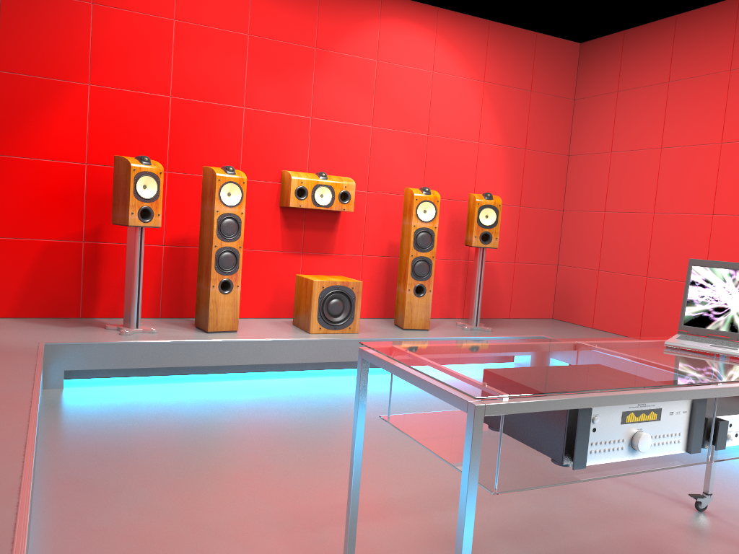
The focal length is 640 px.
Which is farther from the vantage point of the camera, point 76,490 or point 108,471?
point 108,471

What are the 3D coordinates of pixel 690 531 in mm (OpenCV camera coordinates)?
(1154, 915, 2301)

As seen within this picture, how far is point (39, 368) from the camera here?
2.88 meters

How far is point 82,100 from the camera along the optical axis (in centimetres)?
405

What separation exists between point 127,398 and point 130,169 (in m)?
1.30

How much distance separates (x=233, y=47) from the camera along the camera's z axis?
4.42 m

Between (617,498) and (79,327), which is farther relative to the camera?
(79,327)

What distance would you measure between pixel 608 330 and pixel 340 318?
7.95 feet

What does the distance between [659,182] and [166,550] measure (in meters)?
4.43

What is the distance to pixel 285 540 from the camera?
6.63 feet

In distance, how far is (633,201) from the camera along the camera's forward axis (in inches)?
203

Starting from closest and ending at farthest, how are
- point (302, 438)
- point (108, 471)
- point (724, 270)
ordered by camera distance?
1. point (724, 270)
2. point (108, 471)
3. point (302, 438)

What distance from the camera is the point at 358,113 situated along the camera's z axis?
16.0 feet

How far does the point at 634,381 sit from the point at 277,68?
374 cm

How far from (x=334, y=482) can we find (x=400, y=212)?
297 cm

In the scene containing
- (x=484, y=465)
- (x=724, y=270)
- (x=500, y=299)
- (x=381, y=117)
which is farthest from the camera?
(x=500, y=299)

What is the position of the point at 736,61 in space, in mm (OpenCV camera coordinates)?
(2522, -1480, 4398)

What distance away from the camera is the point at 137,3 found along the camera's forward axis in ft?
13.5

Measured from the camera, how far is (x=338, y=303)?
4.30 metres

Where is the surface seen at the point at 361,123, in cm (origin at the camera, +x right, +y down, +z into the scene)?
(-6, -117, 490)

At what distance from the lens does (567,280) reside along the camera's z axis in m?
5.78

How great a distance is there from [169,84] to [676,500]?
12.4ft

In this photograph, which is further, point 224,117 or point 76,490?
point 224,117
